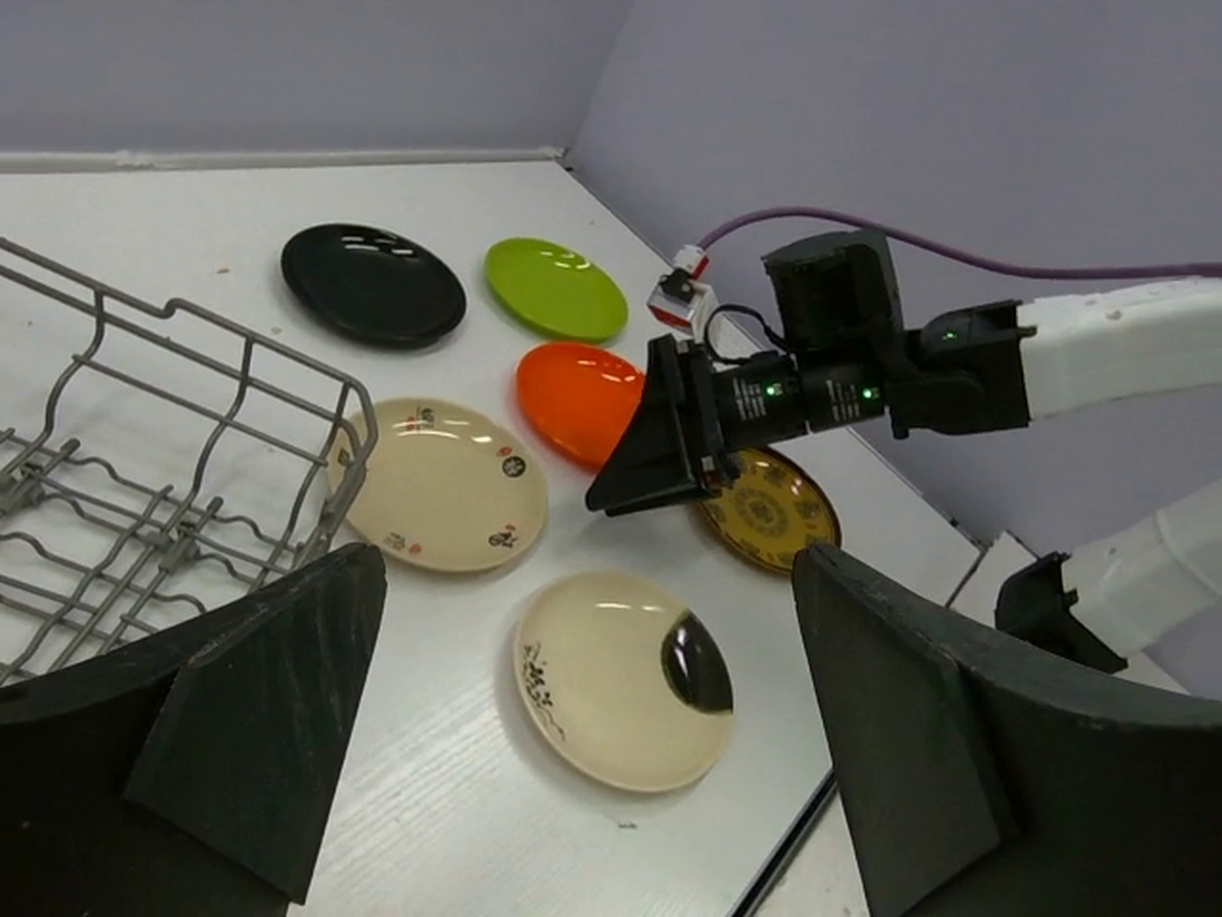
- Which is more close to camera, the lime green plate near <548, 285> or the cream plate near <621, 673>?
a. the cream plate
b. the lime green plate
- a
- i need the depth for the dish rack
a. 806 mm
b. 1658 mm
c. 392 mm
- c
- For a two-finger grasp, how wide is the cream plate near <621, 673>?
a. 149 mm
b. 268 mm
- a
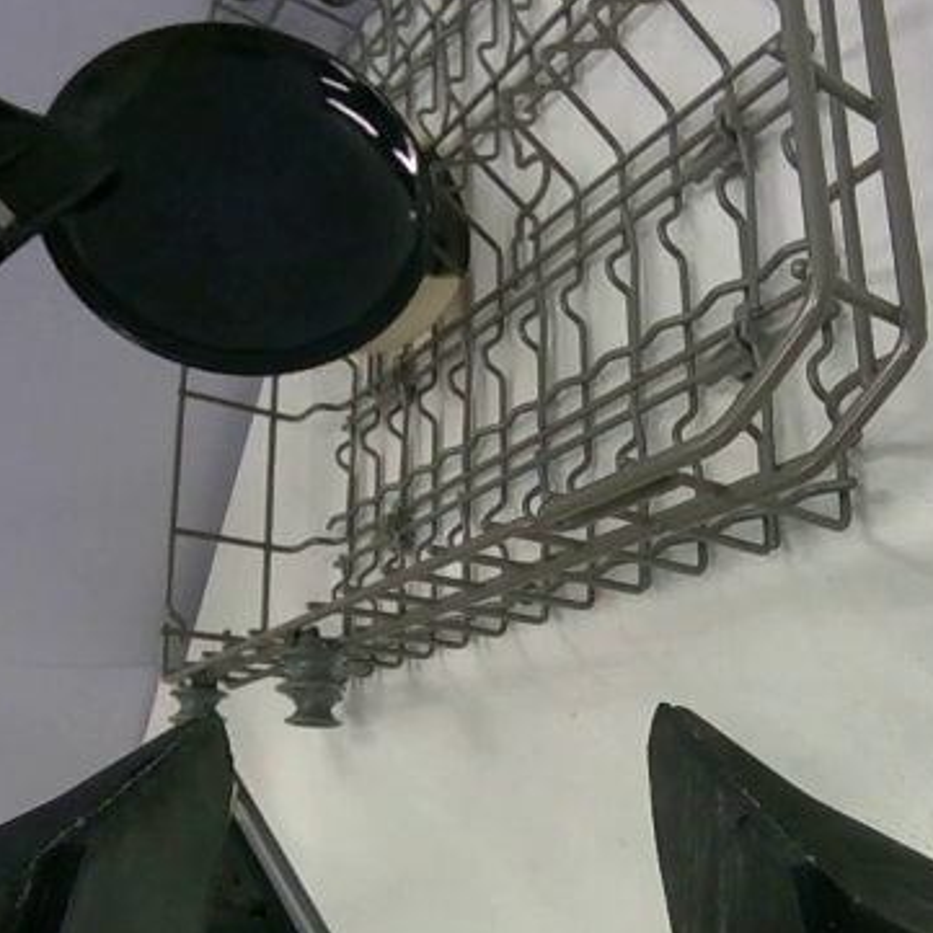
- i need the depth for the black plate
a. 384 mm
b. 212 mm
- a
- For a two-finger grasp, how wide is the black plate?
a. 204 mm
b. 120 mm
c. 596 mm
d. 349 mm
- b
